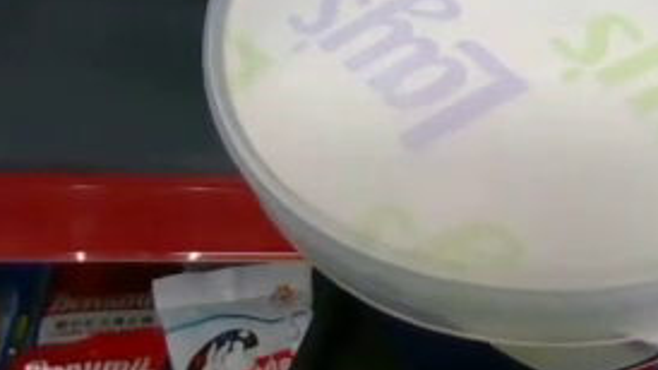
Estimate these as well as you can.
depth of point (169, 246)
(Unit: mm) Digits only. 367
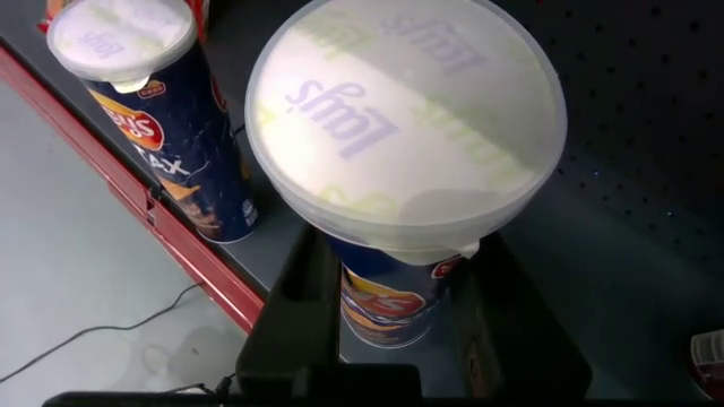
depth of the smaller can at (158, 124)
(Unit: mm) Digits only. 210
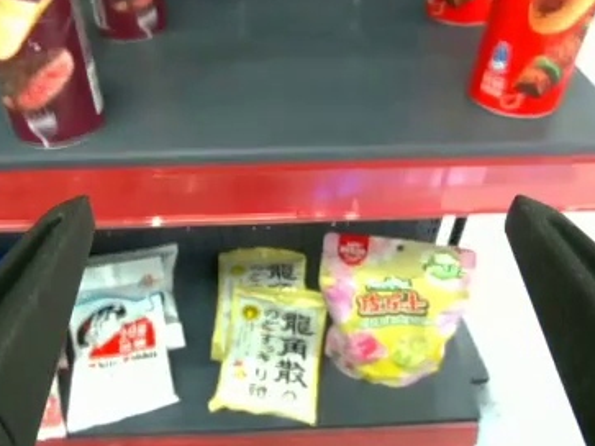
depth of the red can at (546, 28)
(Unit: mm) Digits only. 358
